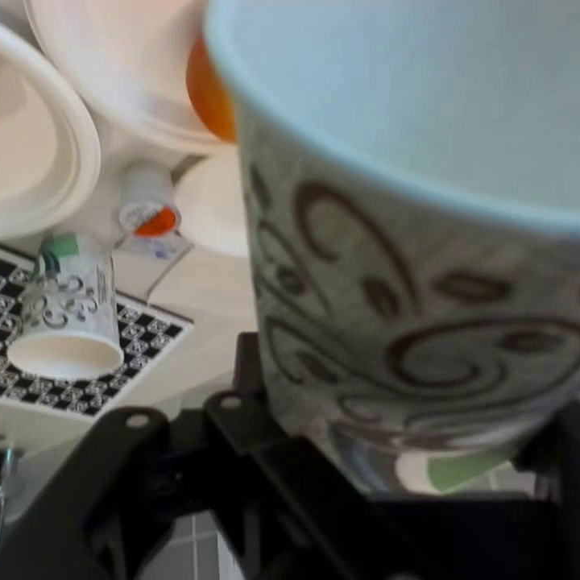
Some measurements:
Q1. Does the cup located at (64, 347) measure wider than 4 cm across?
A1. Yep

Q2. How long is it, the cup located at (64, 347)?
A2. Roughly 131 mm

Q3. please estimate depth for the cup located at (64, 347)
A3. Roughly 508 mm

